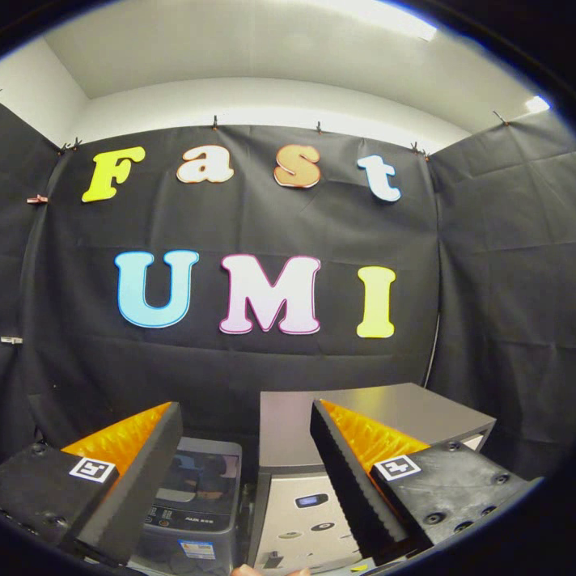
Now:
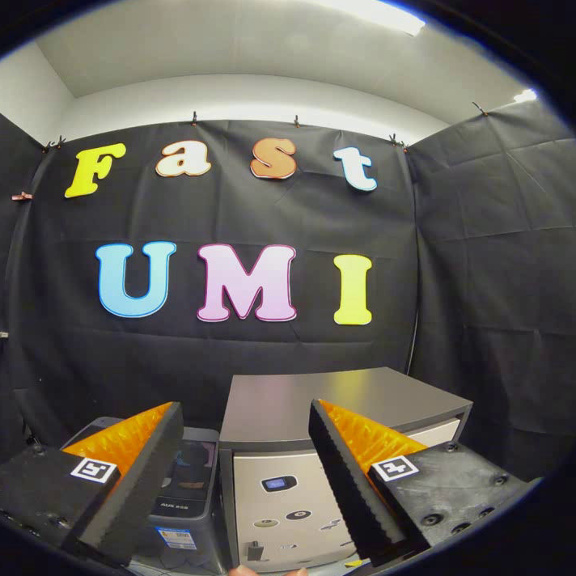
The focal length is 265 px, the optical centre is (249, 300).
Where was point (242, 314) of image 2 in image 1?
[265, 326]
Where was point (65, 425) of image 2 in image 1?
[79, 431]
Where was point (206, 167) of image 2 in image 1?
[229, 173]
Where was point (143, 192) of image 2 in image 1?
[164, 198]
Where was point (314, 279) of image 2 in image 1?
[338, 291]
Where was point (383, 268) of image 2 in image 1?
[406, 281]
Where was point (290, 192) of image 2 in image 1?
[315, 202]
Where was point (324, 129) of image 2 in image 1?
[347, 137]
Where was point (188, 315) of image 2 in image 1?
[210, 327]
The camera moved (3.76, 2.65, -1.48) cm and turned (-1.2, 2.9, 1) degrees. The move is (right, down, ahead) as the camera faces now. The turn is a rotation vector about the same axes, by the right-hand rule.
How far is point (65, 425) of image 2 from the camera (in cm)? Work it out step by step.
Same point in image 1: (79, 431)
Lens distortion: too large to triangulate
Estimated depth ≈ 83.9 cm
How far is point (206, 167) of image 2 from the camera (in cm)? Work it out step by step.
Same point in image 1: (229, 173)
Lens distortion: too large to triangulate
Estimated depth ≈ 94.0 cm
